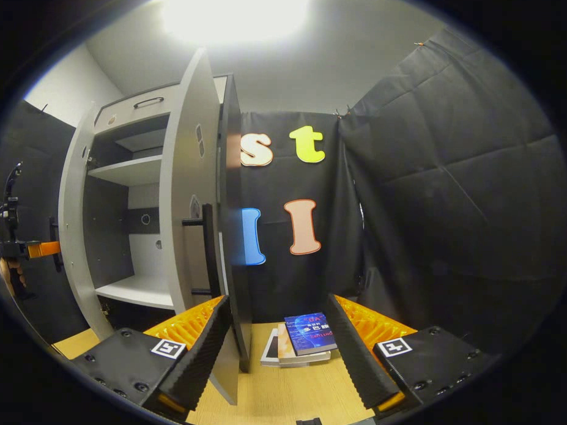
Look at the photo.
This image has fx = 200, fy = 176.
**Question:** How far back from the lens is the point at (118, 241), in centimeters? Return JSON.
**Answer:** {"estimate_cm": 53.5}

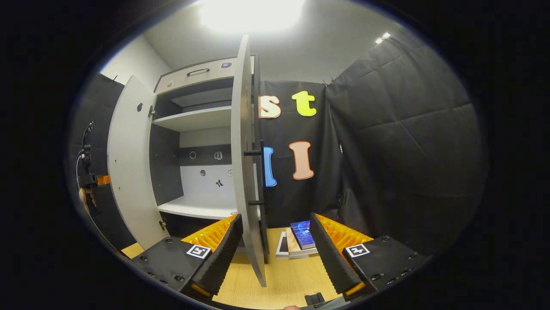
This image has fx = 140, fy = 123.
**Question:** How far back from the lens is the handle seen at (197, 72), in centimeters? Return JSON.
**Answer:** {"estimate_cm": 38.5}

